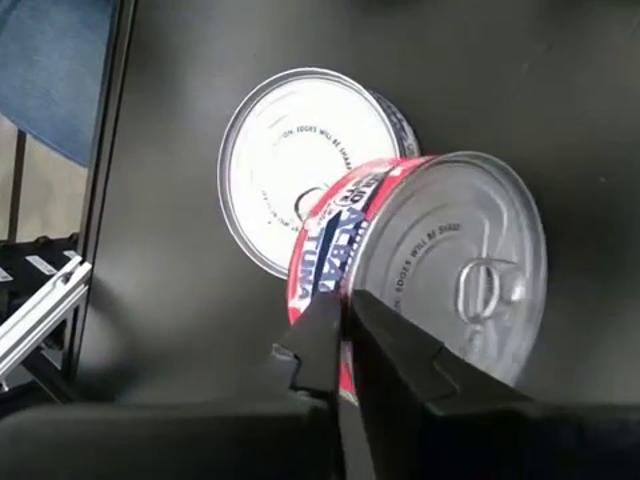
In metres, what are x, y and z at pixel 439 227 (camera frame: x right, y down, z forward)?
(0.033, -0.003, 0.122)

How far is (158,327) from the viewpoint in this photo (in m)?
0.289

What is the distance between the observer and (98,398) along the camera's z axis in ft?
1.098

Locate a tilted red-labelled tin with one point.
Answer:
(432,272)

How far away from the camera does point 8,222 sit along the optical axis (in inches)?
96.85

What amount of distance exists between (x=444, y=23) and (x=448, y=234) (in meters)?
0.106

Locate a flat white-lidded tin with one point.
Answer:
[302,168]

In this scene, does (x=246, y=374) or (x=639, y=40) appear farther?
(x=246, y=374)

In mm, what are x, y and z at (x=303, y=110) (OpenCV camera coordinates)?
(-7, -52, 173)

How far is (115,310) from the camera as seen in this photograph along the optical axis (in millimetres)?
310

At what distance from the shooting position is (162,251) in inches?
10.99

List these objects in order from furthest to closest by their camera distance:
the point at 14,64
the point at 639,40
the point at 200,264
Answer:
1. the point at 14,64
2. the point at 200,264
3. the point at 639,40

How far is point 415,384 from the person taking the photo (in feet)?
0.208

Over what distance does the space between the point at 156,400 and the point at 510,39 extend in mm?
299

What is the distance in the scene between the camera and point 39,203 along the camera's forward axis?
224.9 cm

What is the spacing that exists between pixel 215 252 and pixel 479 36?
0.175 meters

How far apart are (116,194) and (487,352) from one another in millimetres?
259

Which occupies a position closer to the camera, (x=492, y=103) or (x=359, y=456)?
(x=492, y=103)

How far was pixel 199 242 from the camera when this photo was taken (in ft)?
0.859
